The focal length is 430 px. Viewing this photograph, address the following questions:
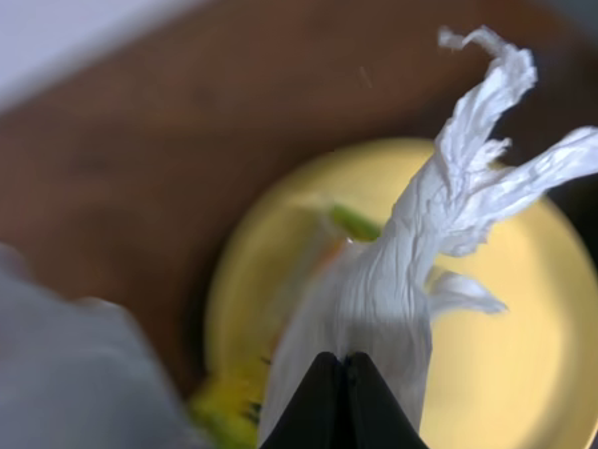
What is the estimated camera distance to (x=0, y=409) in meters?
0.244

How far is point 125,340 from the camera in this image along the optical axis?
0.247m

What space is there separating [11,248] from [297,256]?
0.196 m

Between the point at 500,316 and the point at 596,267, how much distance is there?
60mm

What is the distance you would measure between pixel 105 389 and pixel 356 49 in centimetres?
26.9

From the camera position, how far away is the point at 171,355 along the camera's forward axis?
244 mm

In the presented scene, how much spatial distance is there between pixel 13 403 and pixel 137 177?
0.146m

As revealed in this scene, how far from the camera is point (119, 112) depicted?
332mm

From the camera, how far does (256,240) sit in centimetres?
24.0

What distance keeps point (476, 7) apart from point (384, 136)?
13.3 cm

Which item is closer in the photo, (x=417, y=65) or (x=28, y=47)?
(x=417, y=65)

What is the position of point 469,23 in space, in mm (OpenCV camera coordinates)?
(124, -147, 303)

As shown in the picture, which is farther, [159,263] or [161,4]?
[161,4]

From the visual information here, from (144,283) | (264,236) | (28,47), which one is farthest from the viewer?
(28,47)

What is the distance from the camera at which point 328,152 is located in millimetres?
280

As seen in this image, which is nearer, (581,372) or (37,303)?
(581,372)

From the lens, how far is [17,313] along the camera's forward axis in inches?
10.67

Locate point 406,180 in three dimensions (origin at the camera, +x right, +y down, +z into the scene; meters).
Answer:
(0.062, -0.025, 0.244)

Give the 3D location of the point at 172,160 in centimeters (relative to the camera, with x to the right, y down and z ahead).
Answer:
(-8.5, -4.4, 30.3)

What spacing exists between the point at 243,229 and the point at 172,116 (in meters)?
0.112

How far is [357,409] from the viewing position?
0.218 ft

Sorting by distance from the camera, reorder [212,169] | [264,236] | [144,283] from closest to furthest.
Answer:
1. [264,236]
2. [144,283]
3. [212,169]

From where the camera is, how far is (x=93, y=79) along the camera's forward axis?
1.157 ft
